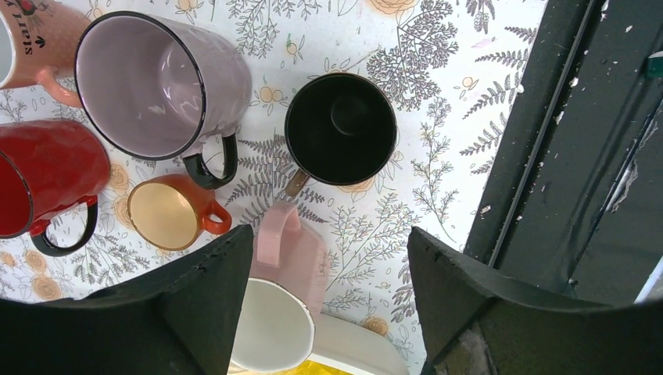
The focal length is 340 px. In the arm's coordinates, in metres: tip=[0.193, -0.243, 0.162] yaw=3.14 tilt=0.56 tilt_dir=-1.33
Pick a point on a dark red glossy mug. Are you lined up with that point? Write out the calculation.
Dark red glossy mug: pixel (54, 158)
Where the gripper would land: (344, 187)
Error right in the picture ~ -0.244 m
Error up in the picture ~ 0.002 m
Picture right, in the arm's axes = (cos(yaw), sin(yaw)) = (cos(3.14), sin(3.14)) = (-1.000, 0.002)
Picture up, in the arm's axes = (-sin(yaw), cos(yaw)) = (-0.002, -1.000)
Move = error right * picture right + error up * picture up = -0.244 * (-1.000, 0.002) + 0.002 * (-0.002, -1.000) = (0.244, -0.002) m
New position = tip + move = (0.193, -0.243) + (0.244, -0.002) = (0.437, -0.245) m
Length of the move = sqrt(0.244**2 + (-0.002)**2) = 0.244 m
Lined up (within 0.02 m)? 0.244 >= 0.02, so no
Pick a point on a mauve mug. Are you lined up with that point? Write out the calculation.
Mauve mug: pixel (162, 74)
Where the gripper would land: (344, 187)
Error right in the picture ~ -0.169 m
Error up in the picture ~ 0.067 m
Picture right, in the arm's axes = (cos(yaw), sin(yaw)) = (cos(3.14), sin(3.14)) = (-1.000, 0.002)
Picture up, in the arm's axes = (-sin(yaw), cos(yaw)) = (-0.002, -1.000)
Move = error right * picture right + error up * picture up = -0.169 * (-1.000, 0.002) + 0.067 * (-0.002, -1.000) = (0.169, -0.067) m
New position = tip + move = (0.193, -0.243) + (0.169, -0.067) = (0.362, -0.310) m
Length of the move = sqrt(0.169**2 + (-0.067)**2) = 0.182 m
Lined up (within 0.02 m)? 0.182 >= 0.02, so no
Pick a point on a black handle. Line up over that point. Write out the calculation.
Black handle: pixel (210, 183)
Where the gripper would land: (344, 187)
Error right in the picture ~ -0.098 m
Error up in the picture ~ -0.007 m
Picture right, in the arm's axes = (cos(yaw), sin(yaw)) = (cos(3.14), sin(3.14)) = (-1.000, 0.002)
Picture up, in the arm's axes = (-sin(yaw), cos(yaw)) = (-0.002, -1.000)
Move = error right * picture right + error up * picture up = -0.098 * (-1.000, 0.002) + (-0.007) * (-0.002, -1.000) = (0.098, 0.007) m
New position = tip + move = (0.193, -0.243) + (0.098, 0.007) = (0.291, -0.236) m
Length of the move = sqrt(0.098**2 + 0.007**2) = 0.098 m
Already lined up (within 0.02 m)? 0.098 >= 0.02, so no
